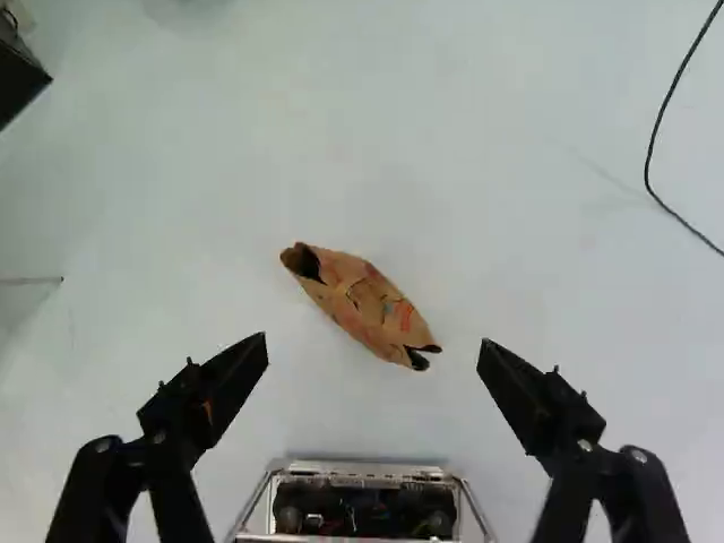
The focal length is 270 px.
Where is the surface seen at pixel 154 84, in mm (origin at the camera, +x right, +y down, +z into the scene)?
(-808, -737, 982)

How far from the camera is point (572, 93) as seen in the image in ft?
3.073

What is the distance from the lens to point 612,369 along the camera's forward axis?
0.848 m

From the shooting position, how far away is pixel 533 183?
0.915 m

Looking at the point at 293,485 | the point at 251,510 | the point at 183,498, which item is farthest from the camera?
the point at 293,485

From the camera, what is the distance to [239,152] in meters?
0.953

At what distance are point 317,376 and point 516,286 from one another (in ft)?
2.340

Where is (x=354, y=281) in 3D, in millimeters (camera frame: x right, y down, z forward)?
(-40, -5, 599)

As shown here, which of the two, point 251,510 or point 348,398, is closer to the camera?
point 251,510

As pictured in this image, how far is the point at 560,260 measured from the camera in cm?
89.1

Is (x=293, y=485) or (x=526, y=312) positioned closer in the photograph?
(x=293, y=485)

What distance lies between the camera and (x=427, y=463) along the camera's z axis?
2.753ft

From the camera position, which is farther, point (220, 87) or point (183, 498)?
point (220, 87)

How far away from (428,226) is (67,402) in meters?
1.367

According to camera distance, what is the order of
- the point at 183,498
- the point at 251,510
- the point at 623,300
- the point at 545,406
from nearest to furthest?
the point at 183,498, the point at 545,406, the point at 251,510, the point at 623,300

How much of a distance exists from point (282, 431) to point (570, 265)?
1.084 m

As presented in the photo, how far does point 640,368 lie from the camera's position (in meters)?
0.844

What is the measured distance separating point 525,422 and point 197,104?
131.2 centimetres

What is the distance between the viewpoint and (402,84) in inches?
37.66

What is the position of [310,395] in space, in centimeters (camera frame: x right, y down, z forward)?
(-20.1, 36.1, 87.4)

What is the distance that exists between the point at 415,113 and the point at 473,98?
8.28 inches

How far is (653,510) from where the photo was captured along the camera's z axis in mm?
80

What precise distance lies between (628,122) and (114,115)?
6.085 ft
